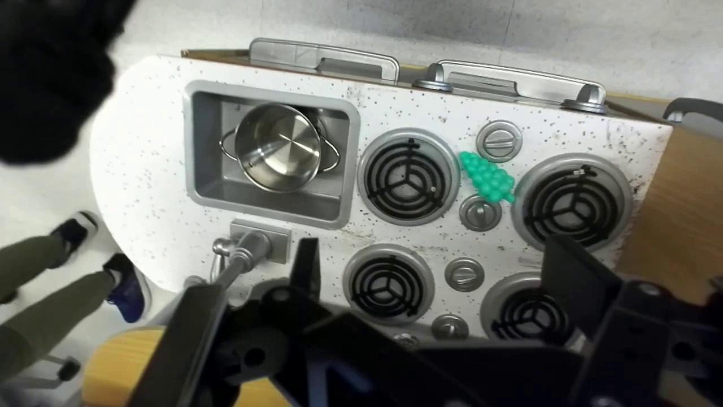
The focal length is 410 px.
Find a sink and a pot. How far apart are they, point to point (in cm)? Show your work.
Sink: at (271, 204), depth ~ 61.7 cm
Pot: at (279, 147), depth ~ 59.4 cm
Offset in the image plane ~ 8.3 cm
Depth offset = 61.7 - 59.4 = 2.3 cm
Distance = sqrt(offset in the image plane**2 + depth offset**2) = sqrt(8.3**2 + 2.3**2) = 8.6 cm
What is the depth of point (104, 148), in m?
0.654
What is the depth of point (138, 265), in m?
0.724
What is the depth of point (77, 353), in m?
1.841
